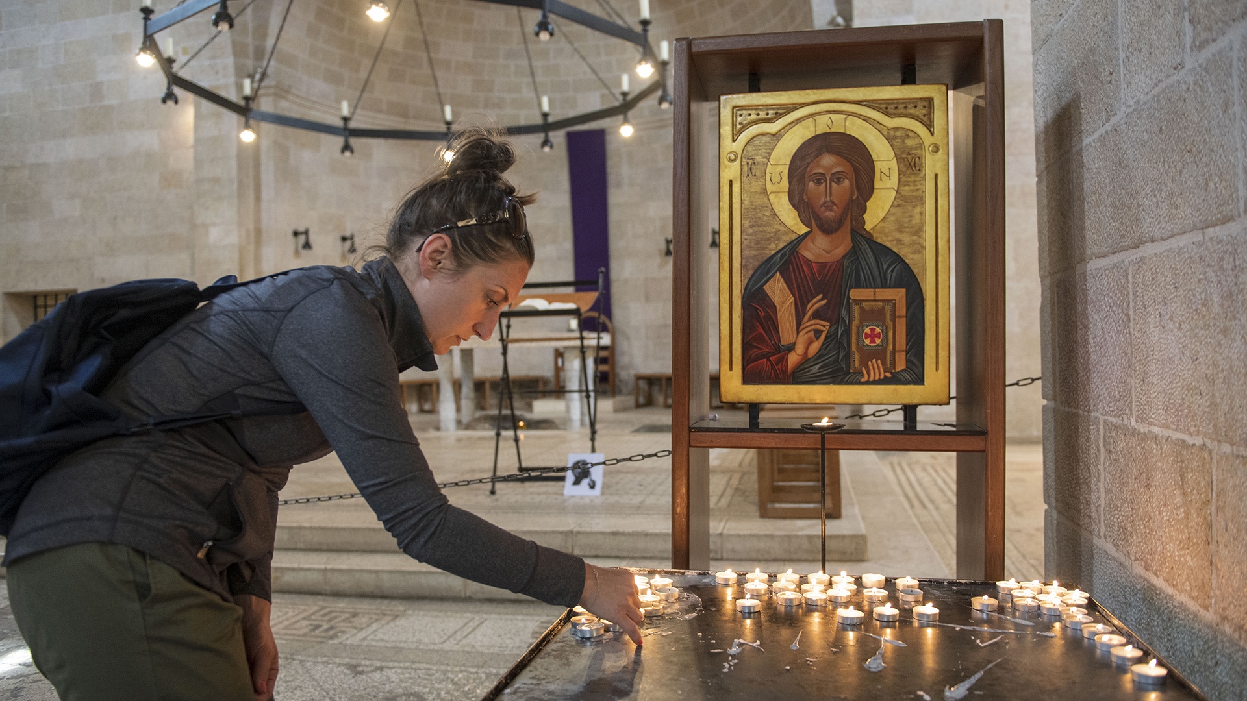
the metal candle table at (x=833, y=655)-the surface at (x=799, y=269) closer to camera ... metal candle table at (x=833, y=655)
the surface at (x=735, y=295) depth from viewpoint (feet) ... 6.0
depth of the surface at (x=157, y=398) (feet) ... 4.2
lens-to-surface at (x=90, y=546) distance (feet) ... 3.9
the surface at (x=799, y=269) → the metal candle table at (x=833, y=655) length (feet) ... 2.4
